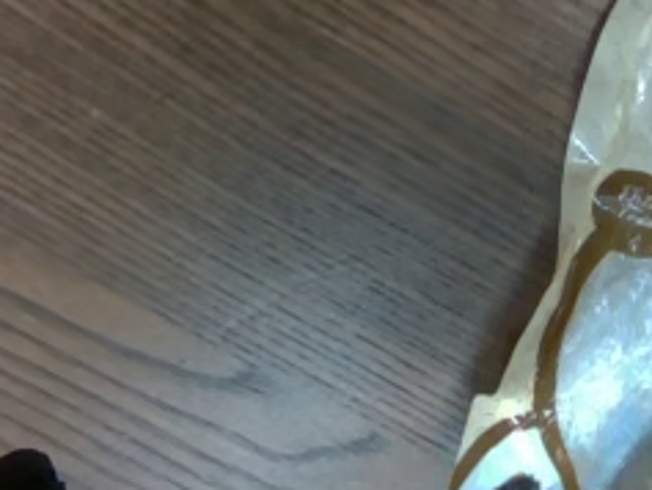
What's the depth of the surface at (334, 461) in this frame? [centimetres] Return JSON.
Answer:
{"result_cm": 26}
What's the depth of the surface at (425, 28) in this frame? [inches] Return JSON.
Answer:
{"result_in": 8}
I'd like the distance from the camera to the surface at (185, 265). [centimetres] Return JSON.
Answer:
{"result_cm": 25}
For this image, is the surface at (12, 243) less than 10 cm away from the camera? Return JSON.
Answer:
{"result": false}
